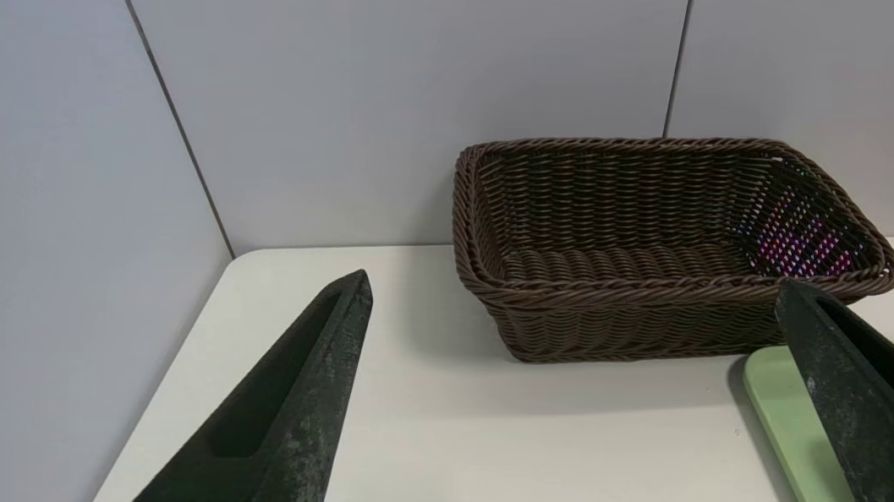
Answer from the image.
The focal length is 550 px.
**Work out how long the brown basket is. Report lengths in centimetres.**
~29.4 centimeters

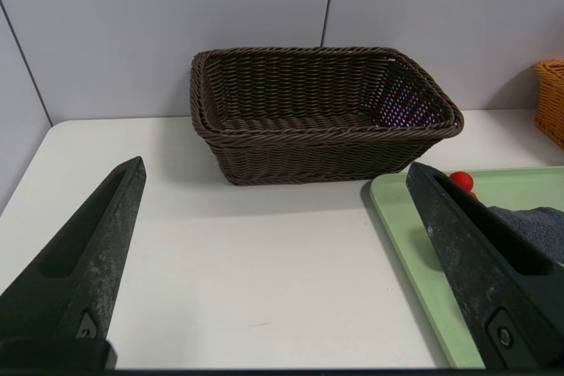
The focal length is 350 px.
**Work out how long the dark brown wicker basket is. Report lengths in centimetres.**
~29.5 centimeters

